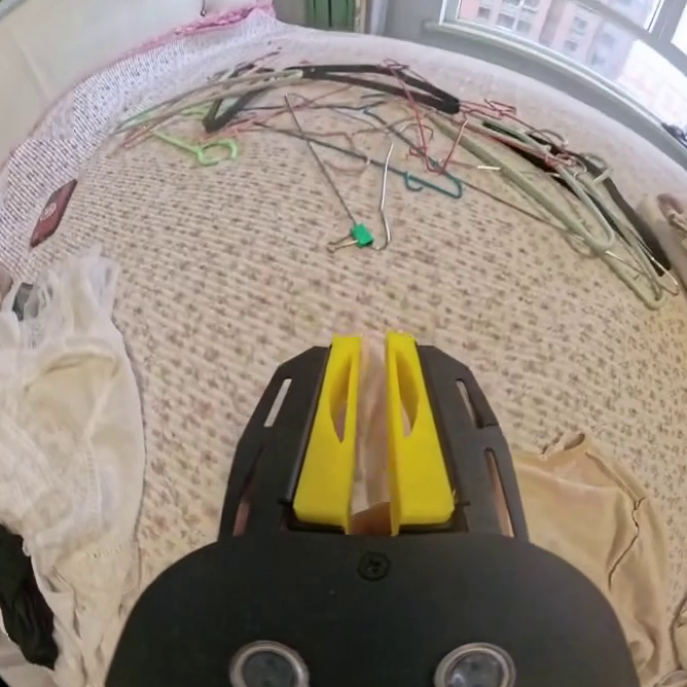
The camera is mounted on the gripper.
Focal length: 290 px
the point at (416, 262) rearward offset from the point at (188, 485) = 9.6 cm
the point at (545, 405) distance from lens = 26.5 cm
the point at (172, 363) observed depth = 30.0 cm
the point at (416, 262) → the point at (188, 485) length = 35.5 cm
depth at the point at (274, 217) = 37.9 cm
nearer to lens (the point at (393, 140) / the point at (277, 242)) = the point at (277, 242)
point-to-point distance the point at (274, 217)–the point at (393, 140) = 27.6 cm
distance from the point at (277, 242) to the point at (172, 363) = 19.6 cm
